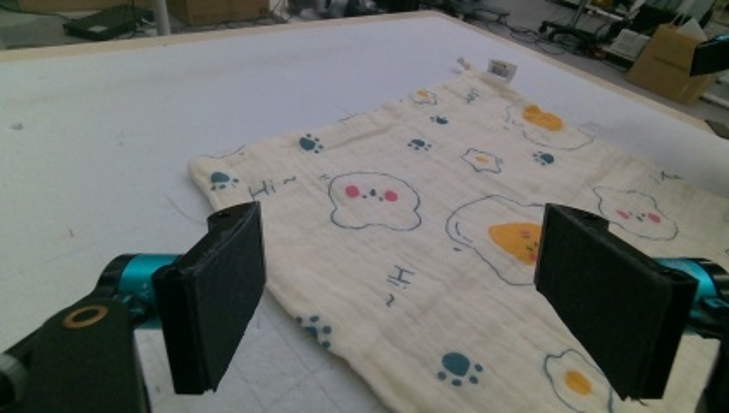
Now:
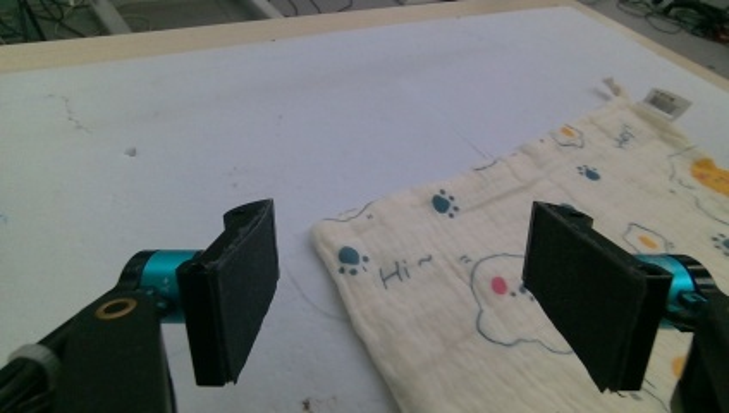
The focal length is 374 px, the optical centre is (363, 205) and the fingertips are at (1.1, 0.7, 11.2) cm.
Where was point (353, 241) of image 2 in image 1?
[225, 170]
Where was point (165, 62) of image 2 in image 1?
[57, 65]
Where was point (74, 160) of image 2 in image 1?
out of view
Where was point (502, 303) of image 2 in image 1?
[354, 203]
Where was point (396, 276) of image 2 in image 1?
[263, 191]
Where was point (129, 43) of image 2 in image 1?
[19, 53]
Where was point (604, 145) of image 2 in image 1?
[454, 102]
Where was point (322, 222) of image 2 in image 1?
[197, 158]
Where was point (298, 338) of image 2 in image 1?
[173, 237]
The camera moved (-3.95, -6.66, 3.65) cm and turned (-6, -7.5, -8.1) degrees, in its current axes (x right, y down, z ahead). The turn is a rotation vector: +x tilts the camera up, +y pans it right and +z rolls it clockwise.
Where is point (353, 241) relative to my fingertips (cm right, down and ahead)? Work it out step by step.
Match in image 1: (225, 170)
Lens distortion: small
Corrected for the turn = (225, 170) rotated by (6, 7.5, 8.1) degrees = (285, 117)
Disparity in y = 117 - 241 = -124 px
Pixels from centre = 117 - 205 = -88 px
Depth = (focal length · move down - pixels from centre · move ahead) / disparity = (374 · (-6.66) - (-88) · 3.65) / (-124) = (-2490.84 - (-321.2)) / (-124) = -2169.64 / (-124) = 17.5 cm
Right of the camera = (x - centre x) · depth / focal length = (353 - 363) · 17.5 / 374 = -0.5 cm
Down from the camera = (y - centre y) · depth / focal length = (241 - 205) · 17.5 / 374 = 1.7 cm
From the fingertips = (right, down, depth) - fingertips = (-0.5, 1.7, 17.5) - (1.1, 0.7, 11.2) = (-1.6, 1.0, 6.3) cm
Would closing now pinch that exact spot? no
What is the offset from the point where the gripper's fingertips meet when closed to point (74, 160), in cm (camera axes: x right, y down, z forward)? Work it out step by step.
Match in image 1: out of view, so can't triangulate
Depth ≈ 18.4 cm
Right of the camera ≈ -14.4 cm
Down from the camera ≈ -2.2 cm
From the fingertips = (right, down, depth) - fingertips = (-14.4, -2.2, 18.4) - (1.1, 0.7, 11.2) = (-15.5, -2.9, 7.2) cm
Would closing now pinch that exact spot? no
